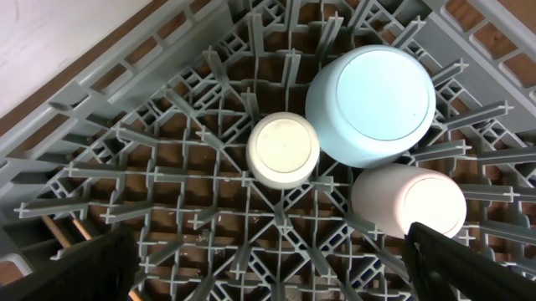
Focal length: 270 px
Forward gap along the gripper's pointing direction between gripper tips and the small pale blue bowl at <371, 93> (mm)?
approximately 160 mm
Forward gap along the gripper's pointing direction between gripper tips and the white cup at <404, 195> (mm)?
approximately 113 mm
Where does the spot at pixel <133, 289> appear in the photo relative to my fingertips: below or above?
below
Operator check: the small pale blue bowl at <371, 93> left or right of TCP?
right
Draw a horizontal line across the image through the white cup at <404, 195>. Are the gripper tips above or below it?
below
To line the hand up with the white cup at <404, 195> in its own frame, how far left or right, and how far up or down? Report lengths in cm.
right: 11 cm, down: 5 cm
